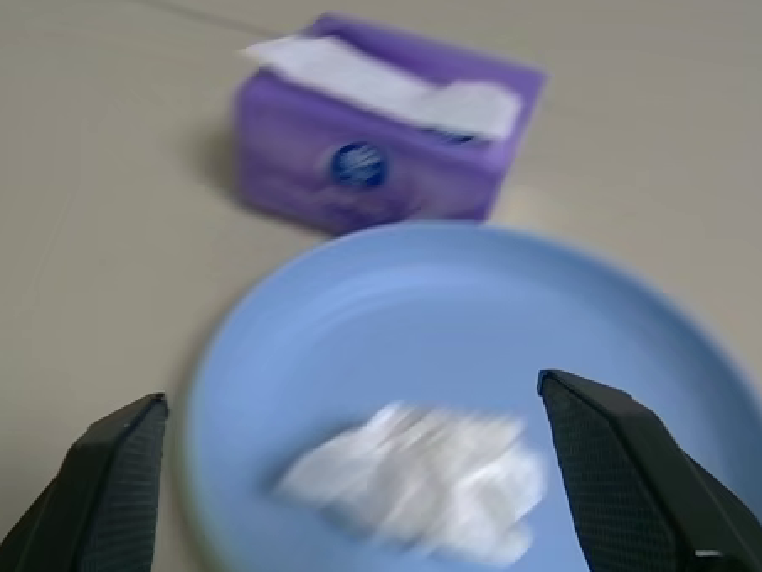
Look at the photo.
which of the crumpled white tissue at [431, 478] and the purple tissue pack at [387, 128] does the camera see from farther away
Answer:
purple tissue pack
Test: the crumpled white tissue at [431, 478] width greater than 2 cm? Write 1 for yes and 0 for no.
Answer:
1
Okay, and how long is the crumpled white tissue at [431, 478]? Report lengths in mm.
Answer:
80
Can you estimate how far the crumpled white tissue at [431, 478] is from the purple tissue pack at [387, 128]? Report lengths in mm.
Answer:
148
